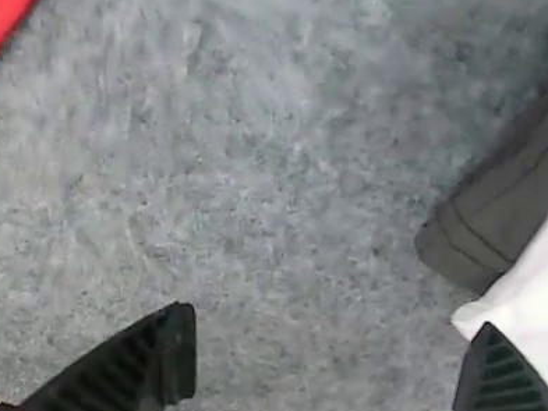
more remote of the surface at (56, 70) and the surface at (142, 265): surface at (142, 265)
camera depth of the surface at (3, 184) (mm): 193
foreground pick, the surface at (75, 311) vs the surface at (70, 60): surface at (70, 60)
